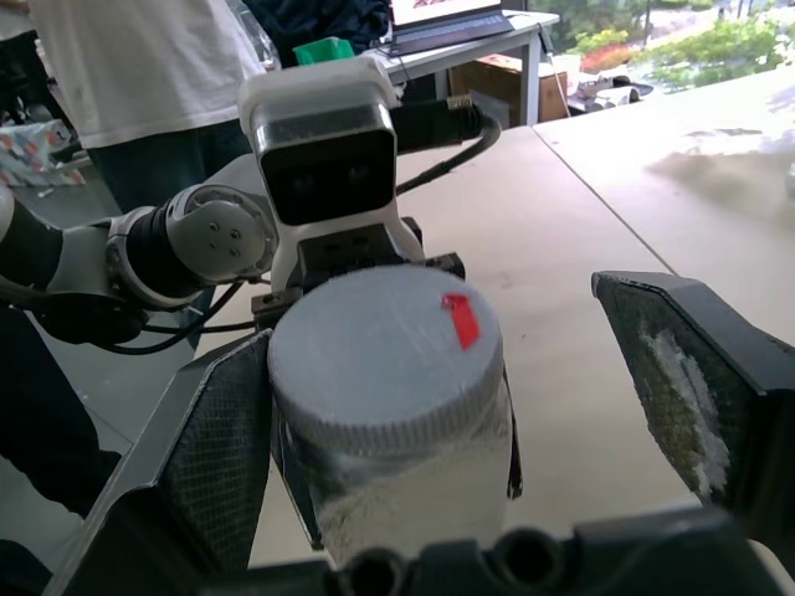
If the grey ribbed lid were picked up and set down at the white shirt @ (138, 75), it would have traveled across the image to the left.
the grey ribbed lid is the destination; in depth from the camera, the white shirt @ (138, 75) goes closer
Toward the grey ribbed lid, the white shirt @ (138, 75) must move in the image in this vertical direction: down.
